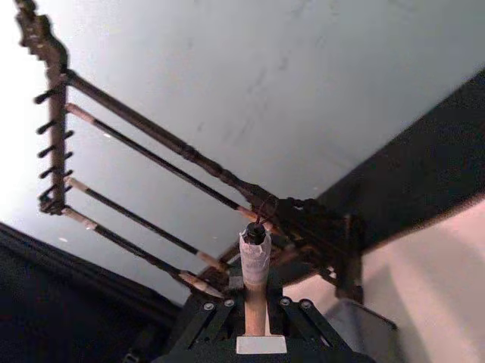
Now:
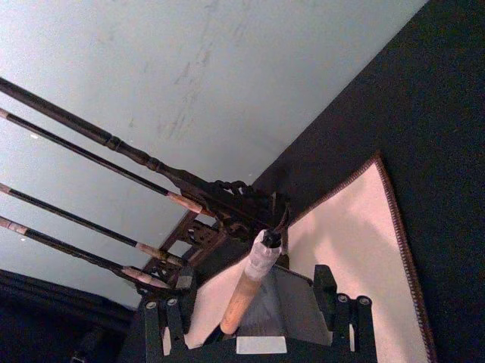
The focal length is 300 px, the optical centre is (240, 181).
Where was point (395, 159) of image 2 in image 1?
out of view
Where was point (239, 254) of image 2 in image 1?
[299, 275]
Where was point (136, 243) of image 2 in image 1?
[196, 251]
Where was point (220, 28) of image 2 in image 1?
[304, 34]
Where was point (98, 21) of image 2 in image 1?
[179, 26]
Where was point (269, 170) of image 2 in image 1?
[338, 186]
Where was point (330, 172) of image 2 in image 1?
[419, 199]
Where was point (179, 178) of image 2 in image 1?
[251, 193]
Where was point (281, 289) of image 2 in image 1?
[363, 334]
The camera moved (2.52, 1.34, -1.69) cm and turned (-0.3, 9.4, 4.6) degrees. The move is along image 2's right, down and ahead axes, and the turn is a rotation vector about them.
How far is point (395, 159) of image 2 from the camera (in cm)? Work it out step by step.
In image 1: out of view, so can't triangulate
Estimated depth ≈ 24.0 cm
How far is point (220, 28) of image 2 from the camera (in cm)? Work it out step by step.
In image 1: (304, 34)
Lens distortion: small
With the camera's turn undone = (304, 34) rotated by (0.3, -9.4, -4.6) degrees = (242, 32)
Shift in x = 242 - 220 = 22 px
Pixels from centre = 242 - 240 = 2 px
Depth = (focal length * move right - pixels from centre * move ahead) / shift = (300 * 2.52 - 2 * (-1.69)) / 22 = (756 - (-3.38)) / 22 = 759.38 / 22 = 34.5 cm
